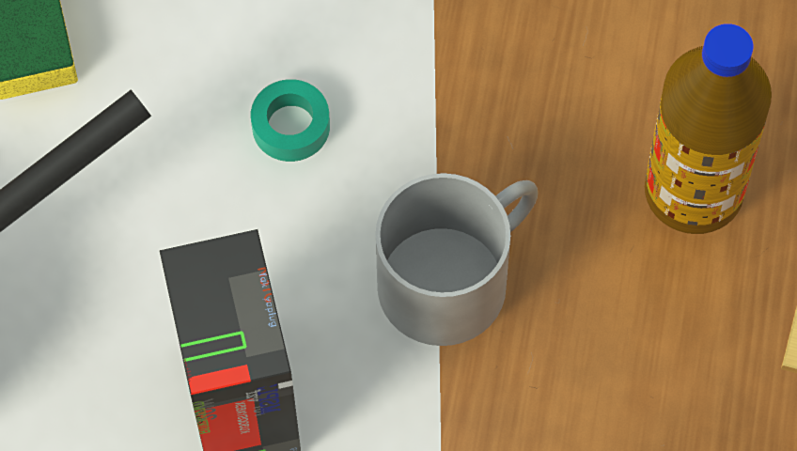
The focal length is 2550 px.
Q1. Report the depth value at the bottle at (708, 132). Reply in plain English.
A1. The depth at the bottle at (708, 132) is 1.60 meters.

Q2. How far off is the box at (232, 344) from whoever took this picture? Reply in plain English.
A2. The box at (232, 344) is at a depth of 1.54 meters.

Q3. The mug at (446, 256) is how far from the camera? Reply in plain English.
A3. The picture puts the mug at (446, 256) at a depth of 1.73 meters.

